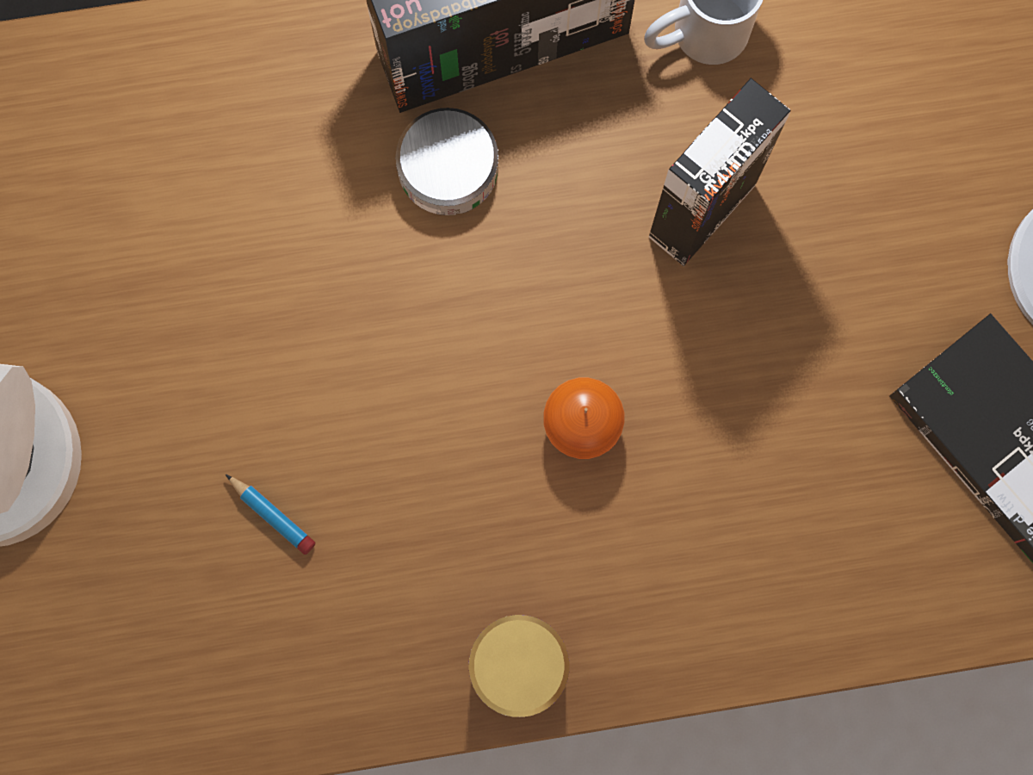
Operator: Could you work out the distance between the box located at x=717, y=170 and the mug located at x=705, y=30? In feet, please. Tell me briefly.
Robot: 0.6 ft or so.
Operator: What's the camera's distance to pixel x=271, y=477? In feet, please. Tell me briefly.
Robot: Roughly 4.3 ft from the viewpoint.
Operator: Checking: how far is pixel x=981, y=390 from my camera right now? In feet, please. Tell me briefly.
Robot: Depth: 4.3 ft.
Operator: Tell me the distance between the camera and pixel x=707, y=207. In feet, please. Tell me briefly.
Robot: Close to 3.9 ft.
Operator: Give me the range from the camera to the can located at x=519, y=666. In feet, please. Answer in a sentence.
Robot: It's roughly 3.9 ft from the lens.
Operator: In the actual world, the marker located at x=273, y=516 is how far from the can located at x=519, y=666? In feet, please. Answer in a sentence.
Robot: The distance is about 0.8 ft.
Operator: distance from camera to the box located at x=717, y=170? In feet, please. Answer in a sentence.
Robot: It's about 3.9 ft away.
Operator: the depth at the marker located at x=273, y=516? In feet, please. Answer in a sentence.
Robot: I'd estimate 4.2 ft.
